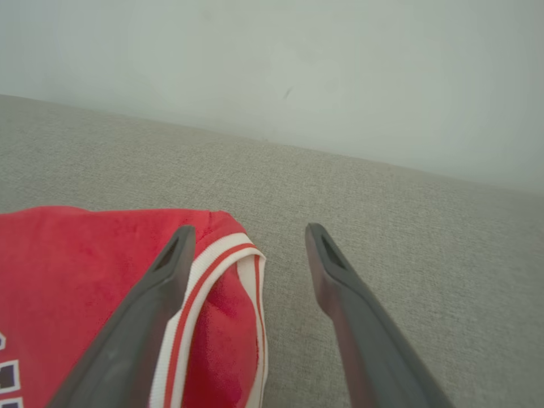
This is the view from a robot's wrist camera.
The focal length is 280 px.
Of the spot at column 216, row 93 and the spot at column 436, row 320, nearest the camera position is the spot at column 436, row 320.
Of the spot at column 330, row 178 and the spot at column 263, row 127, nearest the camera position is the spot at column 330, row 178.
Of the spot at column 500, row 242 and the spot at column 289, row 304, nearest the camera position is the spot at column 289, row 304.
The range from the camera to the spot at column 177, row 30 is 16.7 in.
